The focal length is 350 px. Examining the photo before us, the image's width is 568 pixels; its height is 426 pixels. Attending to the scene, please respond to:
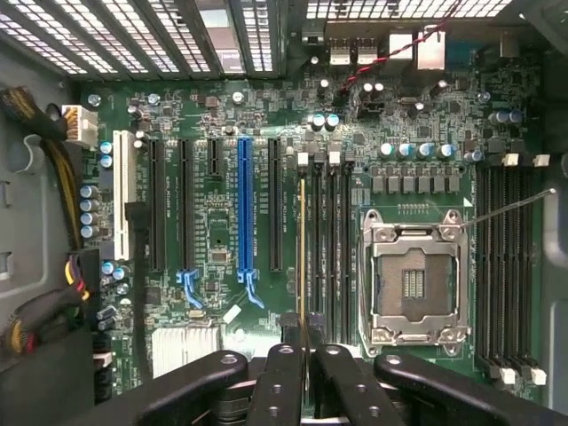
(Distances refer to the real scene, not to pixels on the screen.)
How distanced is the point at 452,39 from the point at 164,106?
0.646ft

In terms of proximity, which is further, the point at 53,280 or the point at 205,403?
the point at 53,280

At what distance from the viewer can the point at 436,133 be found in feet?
0.797

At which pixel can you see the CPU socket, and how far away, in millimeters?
[413, 284], 243 millimeters

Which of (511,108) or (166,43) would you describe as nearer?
(166,43)

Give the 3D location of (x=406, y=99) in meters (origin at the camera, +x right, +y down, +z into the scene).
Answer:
(0.085, -0.081, 0.240)

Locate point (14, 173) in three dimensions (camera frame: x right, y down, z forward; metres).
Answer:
(-0.150, -0.025, 0.193)

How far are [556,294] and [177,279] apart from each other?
256 mm

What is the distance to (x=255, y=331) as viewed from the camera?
0.807ft

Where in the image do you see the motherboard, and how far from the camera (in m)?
(213, 222), 0.245 m

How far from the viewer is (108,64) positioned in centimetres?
21.6

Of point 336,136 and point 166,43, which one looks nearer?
point 166,43

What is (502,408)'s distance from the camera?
0.254 feet

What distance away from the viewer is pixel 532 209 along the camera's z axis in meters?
0.241

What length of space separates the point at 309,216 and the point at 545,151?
17.1 cm

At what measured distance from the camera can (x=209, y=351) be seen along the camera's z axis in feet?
0.782

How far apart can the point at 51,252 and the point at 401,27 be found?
0.261m

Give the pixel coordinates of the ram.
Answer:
(302, 265)

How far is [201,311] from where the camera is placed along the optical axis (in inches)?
9.61

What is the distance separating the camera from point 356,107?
0.797ft
